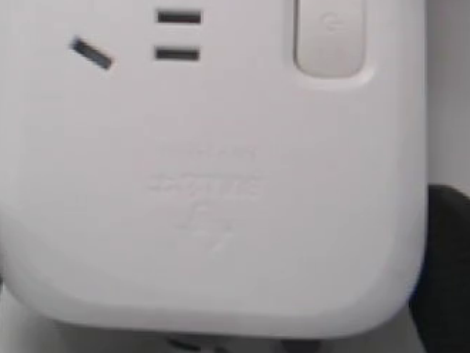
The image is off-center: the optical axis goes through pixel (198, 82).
Along the camera axes (x forward, y left, z up), how far is the power strip from the camera in each direction? Give signed values in millimeters.
Answer:
(110, -2, -11)
